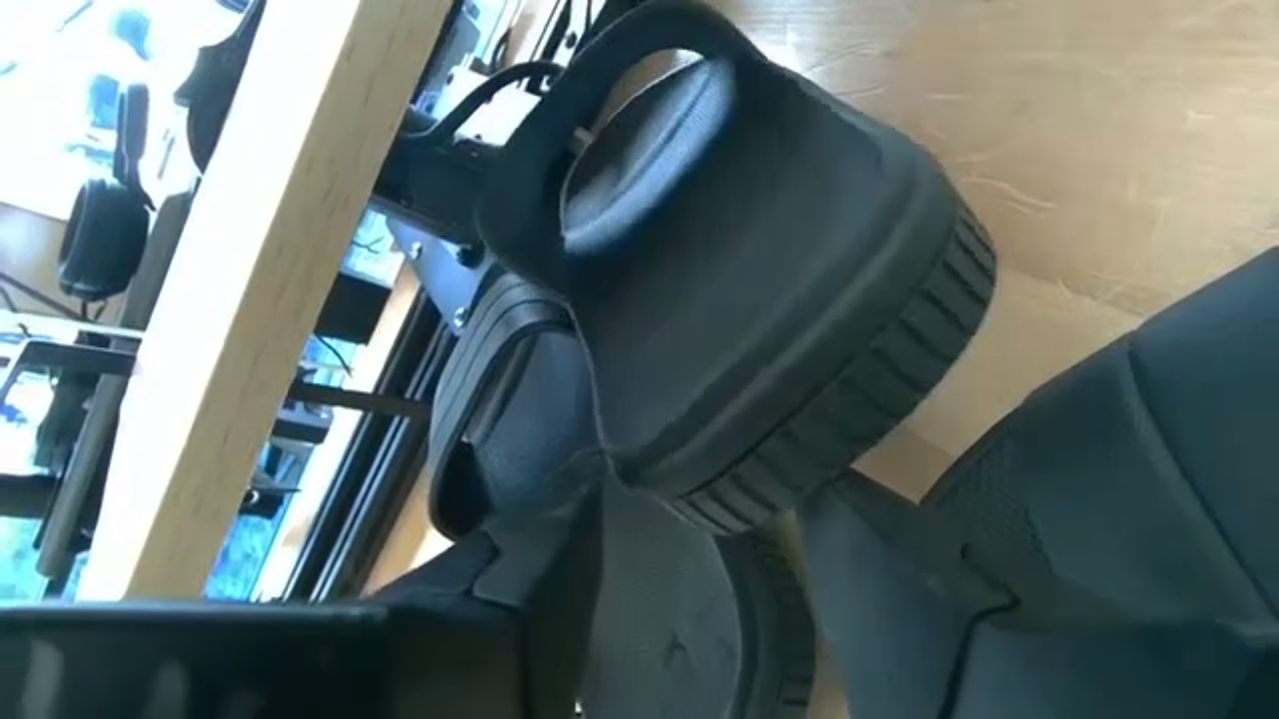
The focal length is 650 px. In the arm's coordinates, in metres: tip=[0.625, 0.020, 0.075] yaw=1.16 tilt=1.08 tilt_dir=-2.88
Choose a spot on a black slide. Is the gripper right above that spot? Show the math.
Black slide: pixel (770, 348)
Where the gripper would land: (913, 523)
Error right in the image ≈ 0.026 m, after correcting for the viewing angle (in raw pixels, the point is left of the landing spot)
Error up in the image ≈ 0.011 m
Image right, in the arm's axes = (cos(yaw), sin(yaw)) = (cos(1.16), sin(1.16)) = (0.399, 0.917)
Image up, in the arm's axes = (-sin(yaw), cos(yaw)) = (-0.917, 0.399)
Move = error right × image right + error up × image up = 0.026 × (0.399, 0.917) + 0.011 × (-0.917, 0.399) = (0.000, 0.028) m
New position = tip + move = (0.625, 0.020) + (0.000, 0.028) = (0.625, 0.048) m
Distance to move = √(0.000² + 0.028²) = 0.028 m
Lined up (within 0.02 m)? 0.028 ≥ 0.02, so no
